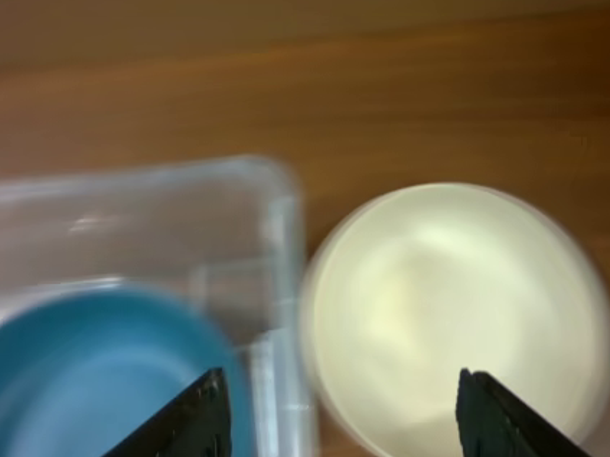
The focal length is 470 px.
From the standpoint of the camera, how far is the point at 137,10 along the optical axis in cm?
42.5

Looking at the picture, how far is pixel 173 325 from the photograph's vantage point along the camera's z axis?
13.08 inches

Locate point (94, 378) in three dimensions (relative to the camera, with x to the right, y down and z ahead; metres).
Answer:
(-0.146, 0.105, 0.346)

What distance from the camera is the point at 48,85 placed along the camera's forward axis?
0.497 meters

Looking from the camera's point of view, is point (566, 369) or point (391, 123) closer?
point (566, 369)

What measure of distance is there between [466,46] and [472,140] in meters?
0.116

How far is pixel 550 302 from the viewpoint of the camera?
34.3 centimetres

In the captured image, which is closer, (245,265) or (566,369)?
(566,369)

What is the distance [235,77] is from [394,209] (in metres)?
0.227

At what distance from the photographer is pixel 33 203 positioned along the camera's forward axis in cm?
30.9

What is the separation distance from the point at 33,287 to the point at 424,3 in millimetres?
428

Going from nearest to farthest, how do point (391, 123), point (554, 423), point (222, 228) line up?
1. point (554, 423)
2. point (222, 228)
3. point (391, 123)

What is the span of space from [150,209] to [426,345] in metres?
0.222

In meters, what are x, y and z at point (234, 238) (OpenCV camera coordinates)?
(-0.058, 0.008, 0.404)

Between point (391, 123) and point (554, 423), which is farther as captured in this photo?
point (391, 123)

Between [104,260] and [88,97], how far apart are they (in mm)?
210

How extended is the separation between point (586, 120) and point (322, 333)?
1.059ft

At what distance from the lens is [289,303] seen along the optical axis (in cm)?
37.7

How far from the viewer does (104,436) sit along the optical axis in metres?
0.336

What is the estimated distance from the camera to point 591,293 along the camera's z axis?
354 millimetres

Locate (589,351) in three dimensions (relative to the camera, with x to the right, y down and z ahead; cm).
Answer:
(20.4, 8.8, 31.6)

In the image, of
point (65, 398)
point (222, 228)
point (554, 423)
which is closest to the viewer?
point (554, 423)

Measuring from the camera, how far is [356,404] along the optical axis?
0.325 metres
